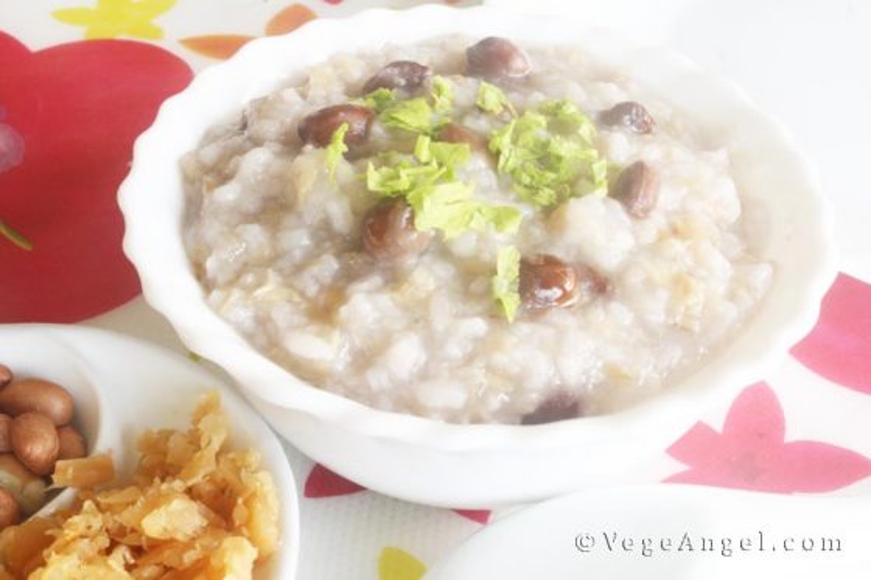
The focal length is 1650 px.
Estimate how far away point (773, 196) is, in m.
0.346
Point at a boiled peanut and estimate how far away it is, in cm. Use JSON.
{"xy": [392, 232], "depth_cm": 31.5}
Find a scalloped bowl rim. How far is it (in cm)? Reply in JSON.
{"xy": [356, 415], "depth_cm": 29.9}
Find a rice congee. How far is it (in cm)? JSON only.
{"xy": [472, 234], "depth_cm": 31.8}
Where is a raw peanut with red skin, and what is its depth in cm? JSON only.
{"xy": [333, 122], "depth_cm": 33.4}
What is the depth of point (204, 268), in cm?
33.1
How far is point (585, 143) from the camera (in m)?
0.339
